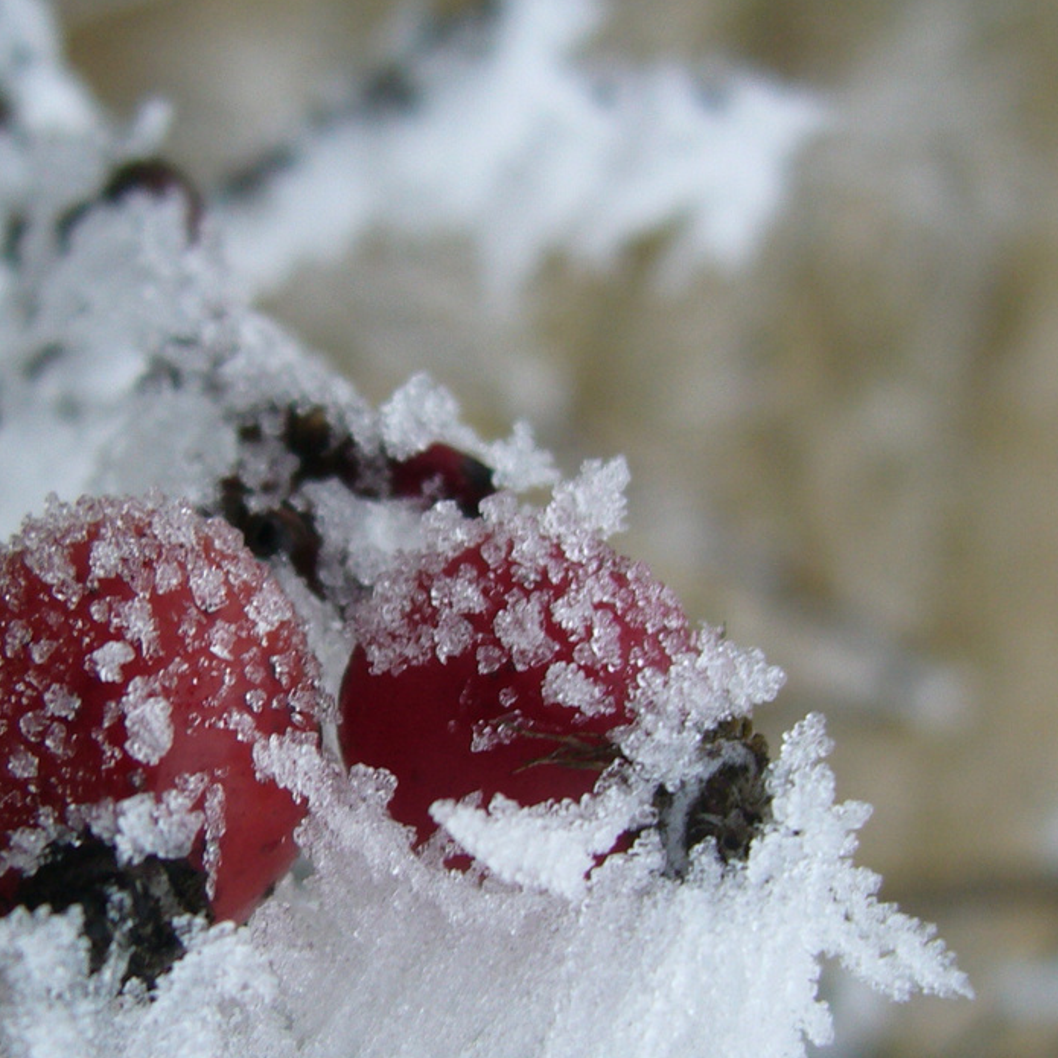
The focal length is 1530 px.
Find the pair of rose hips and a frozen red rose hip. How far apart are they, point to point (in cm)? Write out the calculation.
Pair of rose hips: pixel (219, 664), depth ≈ 4.0 cm
Frozen red rose hip: pixel (110, 722), depth ≈ 3.9 cm
Offset across the image ≈ 0.3 cm
Depth offset = 4.0 - 3.9 = 0.1 cm
Straight-line distance = √(offset across the image² + depth offset²) = √(0.3² + 0.1²) = 0.3 cm
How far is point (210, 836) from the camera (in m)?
0.04
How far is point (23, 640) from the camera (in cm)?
4.0
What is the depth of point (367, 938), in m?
0.04
